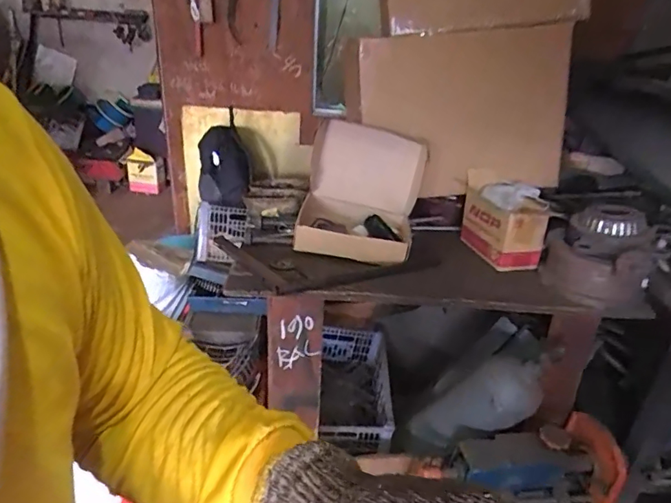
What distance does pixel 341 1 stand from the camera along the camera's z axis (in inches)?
100.47

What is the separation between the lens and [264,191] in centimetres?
153.7

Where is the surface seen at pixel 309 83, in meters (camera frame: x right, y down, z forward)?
(-0.096, -0.635, 1.834)

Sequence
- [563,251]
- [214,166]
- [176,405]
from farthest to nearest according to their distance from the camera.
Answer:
[214,166] > [563,251] > [176,405]

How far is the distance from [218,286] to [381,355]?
1.914 feet

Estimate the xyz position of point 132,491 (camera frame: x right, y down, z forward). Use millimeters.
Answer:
(-126, 149, 303)

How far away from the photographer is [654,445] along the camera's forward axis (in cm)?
118.6

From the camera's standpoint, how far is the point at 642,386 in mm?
1416

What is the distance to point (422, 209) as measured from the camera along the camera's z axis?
143.8 centimetres

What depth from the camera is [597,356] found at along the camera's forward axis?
1.453 metres

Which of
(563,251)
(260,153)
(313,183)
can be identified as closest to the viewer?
(563,251)

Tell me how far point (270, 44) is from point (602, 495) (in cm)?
168.7

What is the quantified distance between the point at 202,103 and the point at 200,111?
7.0 cm

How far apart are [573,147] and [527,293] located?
1.188m

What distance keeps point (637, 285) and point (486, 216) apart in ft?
1.190

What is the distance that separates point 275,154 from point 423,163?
96.0 centimetres

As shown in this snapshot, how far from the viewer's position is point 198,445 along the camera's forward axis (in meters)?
0.278

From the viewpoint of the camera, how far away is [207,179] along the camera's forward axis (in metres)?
1.768

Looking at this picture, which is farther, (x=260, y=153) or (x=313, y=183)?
(x=260, y=153)

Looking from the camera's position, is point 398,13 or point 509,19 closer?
point 398,13

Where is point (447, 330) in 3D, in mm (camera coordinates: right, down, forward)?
(401, 282, 1750)

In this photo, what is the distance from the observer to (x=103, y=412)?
0.292m

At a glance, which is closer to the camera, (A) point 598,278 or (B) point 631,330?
(A) point 598,278
